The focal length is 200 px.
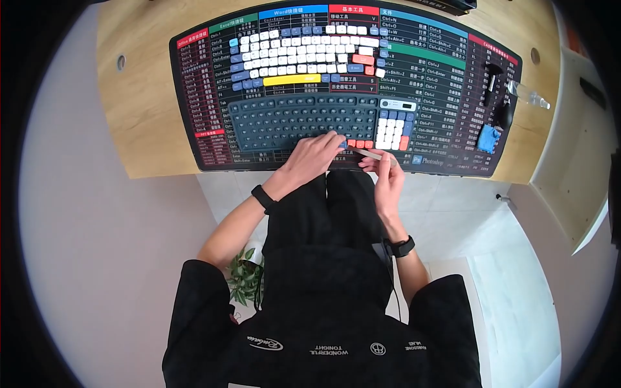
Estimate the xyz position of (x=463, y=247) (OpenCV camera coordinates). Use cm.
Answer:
(162.8, 55.2, 181.3)

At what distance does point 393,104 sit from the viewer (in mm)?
340

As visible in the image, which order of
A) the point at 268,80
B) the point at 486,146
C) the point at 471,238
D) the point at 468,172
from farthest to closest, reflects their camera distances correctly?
the point at 471,238
the point at 468,172
the point at 486,146
the point at 268,80

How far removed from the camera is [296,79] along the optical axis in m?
0.332

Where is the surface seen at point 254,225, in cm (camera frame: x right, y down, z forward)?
(-13.3, 5.0, 37.4)

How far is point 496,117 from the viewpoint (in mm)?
328

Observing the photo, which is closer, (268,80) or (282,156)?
(268,80)

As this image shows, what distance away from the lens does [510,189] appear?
1154mm

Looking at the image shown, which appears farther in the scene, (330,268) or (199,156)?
(199,156)

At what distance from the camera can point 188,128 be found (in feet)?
1.331

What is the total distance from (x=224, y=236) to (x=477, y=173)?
66.8 centimetres

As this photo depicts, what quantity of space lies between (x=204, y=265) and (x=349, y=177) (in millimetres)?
542

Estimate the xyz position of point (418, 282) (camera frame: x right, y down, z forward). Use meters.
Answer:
(0.210, 0.181, 0.371)

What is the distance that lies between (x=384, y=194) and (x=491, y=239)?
7.052 feet

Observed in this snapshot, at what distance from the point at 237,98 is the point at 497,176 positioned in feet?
2.466

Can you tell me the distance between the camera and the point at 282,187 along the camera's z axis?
38.8cm

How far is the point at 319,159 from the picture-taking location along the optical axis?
0.370 meters

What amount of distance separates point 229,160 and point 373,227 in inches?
17.01

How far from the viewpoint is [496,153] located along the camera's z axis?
1.285 ft

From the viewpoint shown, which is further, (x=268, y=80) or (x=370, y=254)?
(x=370, y=254)

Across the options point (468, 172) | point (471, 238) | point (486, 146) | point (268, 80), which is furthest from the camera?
point (471, 238)

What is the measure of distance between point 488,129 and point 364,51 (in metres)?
0.373

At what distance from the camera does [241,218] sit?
36.2 centimetres
